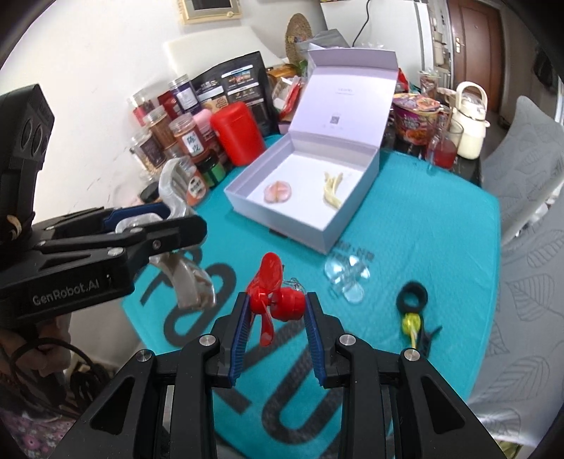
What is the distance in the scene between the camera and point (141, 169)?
0.512m

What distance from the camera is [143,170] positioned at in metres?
0.504

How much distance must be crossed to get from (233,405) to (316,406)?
0.362ft

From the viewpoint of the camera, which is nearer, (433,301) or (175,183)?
(175,183)

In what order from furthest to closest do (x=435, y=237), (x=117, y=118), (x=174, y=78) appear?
(x=174, y=78) > (x=117, y=118) > (x=435, y=237)

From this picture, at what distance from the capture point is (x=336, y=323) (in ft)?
0.283

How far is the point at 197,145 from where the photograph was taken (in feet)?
1.468

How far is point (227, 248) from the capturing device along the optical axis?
0.394 meters

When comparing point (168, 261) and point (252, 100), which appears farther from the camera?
point (252, 100)

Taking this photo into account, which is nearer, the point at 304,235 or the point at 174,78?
the point at 304,235

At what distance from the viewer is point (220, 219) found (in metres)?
0.445

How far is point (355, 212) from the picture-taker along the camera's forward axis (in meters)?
0.361

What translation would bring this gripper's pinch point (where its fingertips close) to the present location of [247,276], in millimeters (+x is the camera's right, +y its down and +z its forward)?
(-48, 21, 218)

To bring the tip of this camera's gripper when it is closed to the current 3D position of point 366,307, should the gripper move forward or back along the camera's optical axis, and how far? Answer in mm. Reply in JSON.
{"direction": "forward", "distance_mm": 138}

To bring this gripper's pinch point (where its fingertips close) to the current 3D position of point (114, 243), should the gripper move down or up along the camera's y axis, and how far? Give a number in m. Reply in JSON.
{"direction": "up", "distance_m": 0.035}

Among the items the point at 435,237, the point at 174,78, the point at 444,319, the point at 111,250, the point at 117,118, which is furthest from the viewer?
the point at 174,78

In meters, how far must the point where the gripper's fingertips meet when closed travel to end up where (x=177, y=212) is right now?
0.086

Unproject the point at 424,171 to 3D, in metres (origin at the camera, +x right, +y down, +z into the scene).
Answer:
(0.303, -0.143, 0.357)

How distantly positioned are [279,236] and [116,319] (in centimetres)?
69.5

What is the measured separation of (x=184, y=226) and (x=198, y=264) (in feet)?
0.947

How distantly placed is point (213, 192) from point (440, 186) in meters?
0.511

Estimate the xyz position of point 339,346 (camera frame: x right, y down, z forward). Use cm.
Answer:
(2.2, 3.8, 7.0)

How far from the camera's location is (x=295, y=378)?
23.8cm

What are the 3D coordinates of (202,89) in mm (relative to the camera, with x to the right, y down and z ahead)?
(-206, -417, 467)

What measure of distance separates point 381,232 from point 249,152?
0.370 m

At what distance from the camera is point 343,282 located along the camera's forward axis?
29.6cm

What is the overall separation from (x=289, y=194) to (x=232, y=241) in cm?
14.3
